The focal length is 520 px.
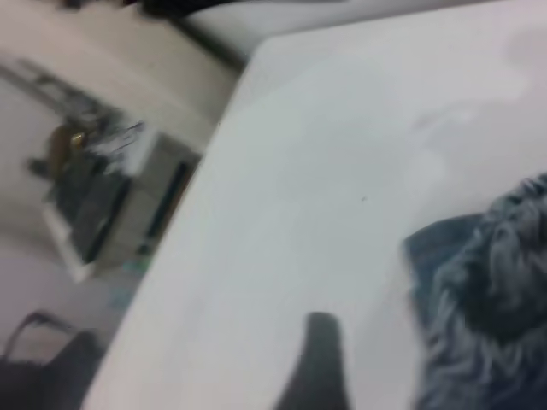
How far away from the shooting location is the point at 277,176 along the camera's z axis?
50.1 cm

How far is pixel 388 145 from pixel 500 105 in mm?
87

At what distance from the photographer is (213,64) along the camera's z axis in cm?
73.9

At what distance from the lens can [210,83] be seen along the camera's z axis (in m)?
0.74

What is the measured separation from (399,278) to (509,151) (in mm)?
102

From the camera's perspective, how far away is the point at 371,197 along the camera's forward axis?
0.39 meters

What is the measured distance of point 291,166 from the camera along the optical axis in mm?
488

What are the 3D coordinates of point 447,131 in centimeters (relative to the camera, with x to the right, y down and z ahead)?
(12.1, -5.3, 35.6)

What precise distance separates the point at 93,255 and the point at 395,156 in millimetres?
1691

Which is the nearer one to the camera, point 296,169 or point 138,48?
point 296,169

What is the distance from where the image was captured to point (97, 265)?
189.6 centimetres

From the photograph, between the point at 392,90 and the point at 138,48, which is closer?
the point at 392,90

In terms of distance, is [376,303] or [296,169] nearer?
[376,303]

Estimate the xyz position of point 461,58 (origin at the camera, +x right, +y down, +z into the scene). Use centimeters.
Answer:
(13.6, -10.7, 37.1)

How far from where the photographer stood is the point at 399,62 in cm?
42.3

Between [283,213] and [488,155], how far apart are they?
19.7 cm

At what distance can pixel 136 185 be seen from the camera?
6.292 ft

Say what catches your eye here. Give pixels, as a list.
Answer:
- denim (486,290)
